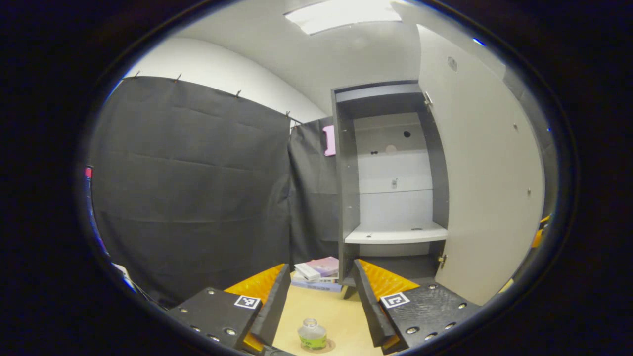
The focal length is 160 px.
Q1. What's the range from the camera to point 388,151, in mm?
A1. 751

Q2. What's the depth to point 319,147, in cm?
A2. 140.2

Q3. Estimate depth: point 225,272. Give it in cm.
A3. 79.3

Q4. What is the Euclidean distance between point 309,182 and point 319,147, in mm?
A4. 381

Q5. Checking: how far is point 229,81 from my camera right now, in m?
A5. 1.396

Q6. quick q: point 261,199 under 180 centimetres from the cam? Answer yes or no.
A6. yes

